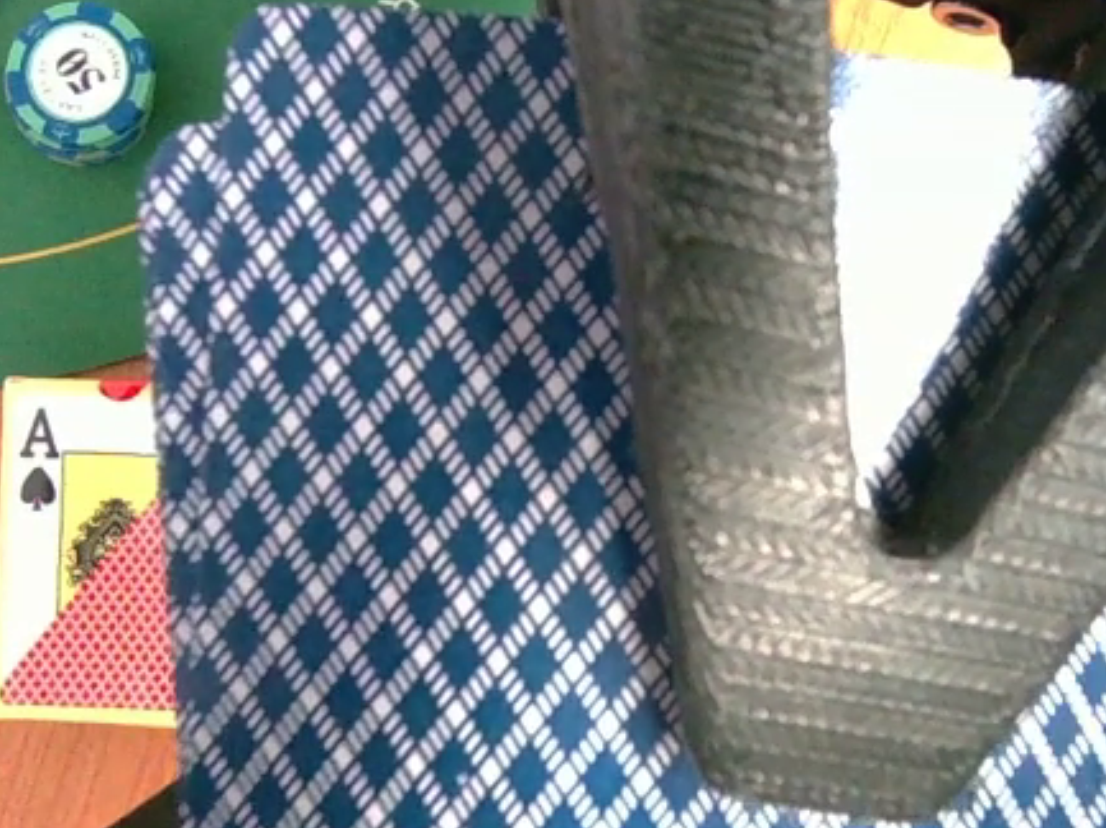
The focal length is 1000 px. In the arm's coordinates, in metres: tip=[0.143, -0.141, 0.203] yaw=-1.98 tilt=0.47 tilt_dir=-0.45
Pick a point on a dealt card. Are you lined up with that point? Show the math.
Dealt card: pixel (80, 599)
Spot straight below the gripper: (705, 740)
Gap right in the image ≈ -0.164 m
Gap up in the image ≈ -0.018 m, ignoring height (the point only appears above the landing spot because of the viewpoint)
Image right, in the arm's axes = (cos(yaw), sin(yaw)) = (cos(-1.98), sin(-1.98)) = (-0.398, -0.917)
Image up, in the arm's axes = (-sin(yaw), cos(yaw)) = (0.917, -0.398)
Move = gap right × image right + gap up × image up = -0.164 × (-0.398, -0.917) + (-0.018) × (0.917, -0.398) = (0.049, 0.158) m
Goal = tip + move = (0.143, -0.141) + (0.049, 0.158) = (0.192, 0.017) m
Distance to move = √(0.049² + 0.158²) = 0.165 m
Lined up (within 0.02 m)? 0.165 ≥ 0.02, so no
